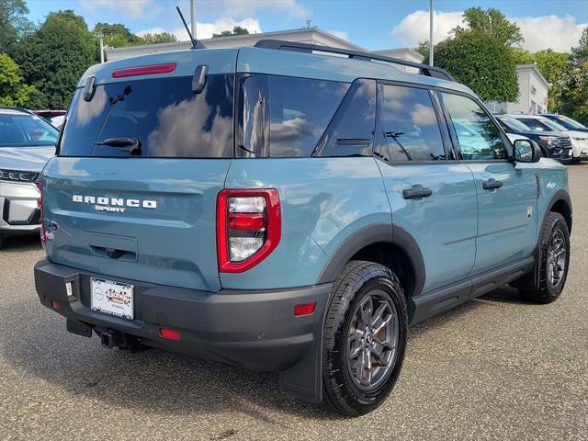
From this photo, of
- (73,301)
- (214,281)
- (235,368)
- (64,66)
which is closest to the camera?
(214,281)

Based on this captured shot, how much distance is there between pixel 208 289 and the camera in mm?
2674

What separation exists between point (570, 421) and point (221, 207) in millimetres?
2104

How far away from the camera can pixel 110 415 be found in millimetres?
3146

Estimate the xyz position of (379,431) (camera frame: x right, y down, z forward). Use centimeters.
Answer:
(43, 105, 297)

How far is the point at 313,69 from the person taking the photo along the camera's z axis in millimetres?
3059

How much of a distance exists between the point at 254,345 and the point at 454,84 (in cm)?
258

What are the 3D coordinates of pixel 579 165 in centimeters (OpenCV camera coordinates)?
(1089, -209, 2269)

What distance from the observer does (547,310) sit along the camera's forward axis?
5.03 m

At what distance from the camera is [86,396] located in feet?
11.1

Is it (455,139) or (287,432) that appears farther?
(455,139)

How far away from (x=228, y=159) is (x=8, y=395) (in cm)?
200

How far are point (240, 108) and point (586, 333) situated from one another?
322 centimetres

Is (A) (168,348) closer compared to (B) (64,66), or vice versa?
(A) (168,348)

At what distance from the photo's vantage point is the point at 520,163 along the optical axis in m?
4.61

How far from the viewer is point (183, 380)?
11.8ft

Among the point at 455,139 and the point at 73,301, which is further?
the point at 455,139

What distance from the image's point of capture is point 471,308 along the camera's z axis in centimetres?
509

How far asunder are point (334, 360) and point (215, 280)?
0.72 meters

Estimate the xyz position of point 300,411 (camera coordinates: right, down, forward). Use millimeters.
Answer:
(37, 1019, 3176)

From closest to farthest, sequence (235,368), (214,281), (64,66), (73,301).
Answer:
(214,281)
(73,301)
(235,368)
(64,66)

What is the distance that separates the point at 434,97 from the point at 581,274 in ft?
11.2

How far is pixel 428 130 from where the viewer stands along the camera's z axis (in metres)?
3.76
